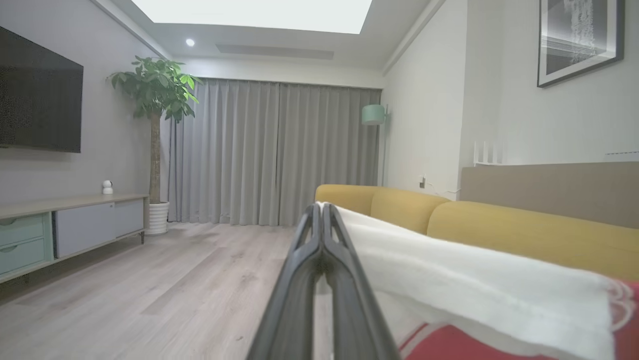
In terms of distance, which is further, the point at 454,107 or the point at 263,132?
the point at 263,132

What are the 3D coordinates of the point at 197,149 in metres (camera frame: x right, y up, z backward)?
(-1.739, 0.591, -3.476)

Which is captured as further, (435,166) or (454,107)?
(435,166)

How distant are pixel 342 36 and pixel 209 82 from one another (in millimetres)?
1965

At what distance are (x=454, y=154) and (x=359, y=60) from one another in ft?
7.363

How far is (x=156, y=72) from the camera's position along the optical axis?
98.40 inches

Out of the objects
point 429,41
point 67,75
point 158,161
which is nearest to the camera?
point 67,75

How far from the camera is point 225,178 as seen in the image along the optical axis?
3.521 m

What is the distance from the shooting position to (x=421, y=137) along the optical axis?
90.20 inches

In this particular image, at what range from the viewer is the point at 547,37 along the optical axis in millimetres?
1304

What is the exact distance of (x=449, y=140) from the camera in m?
1.818

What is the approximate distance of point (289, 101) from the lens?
3.527m

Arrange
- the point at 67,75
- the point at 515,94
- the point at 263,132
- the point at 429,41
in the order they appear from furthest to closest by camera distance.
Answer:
the point at 263,132 > the point at 429,41 > the point at 67,75 > the point at 515,94

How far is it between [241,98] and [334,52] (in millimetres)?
1431

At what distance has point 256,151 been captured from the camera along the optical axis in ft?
11.539

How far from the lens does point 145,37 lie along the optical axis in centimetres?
271.7

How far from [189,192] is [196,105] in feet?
4.100

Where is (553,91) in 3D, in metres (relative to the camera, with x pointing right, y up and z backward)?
(1.306, 0.556, -1.295)

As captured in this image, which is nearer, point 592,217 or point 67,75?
point 592,217

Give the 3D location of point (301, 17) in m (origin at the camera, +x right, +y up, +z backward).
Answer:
(-0.183, 1.802, -2.491)

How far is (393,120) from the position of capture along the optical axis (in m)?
3.083

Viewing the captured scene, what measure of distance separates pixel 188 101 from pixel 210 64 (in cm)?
62.1

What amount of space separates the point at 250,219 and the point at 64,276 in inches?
83.22
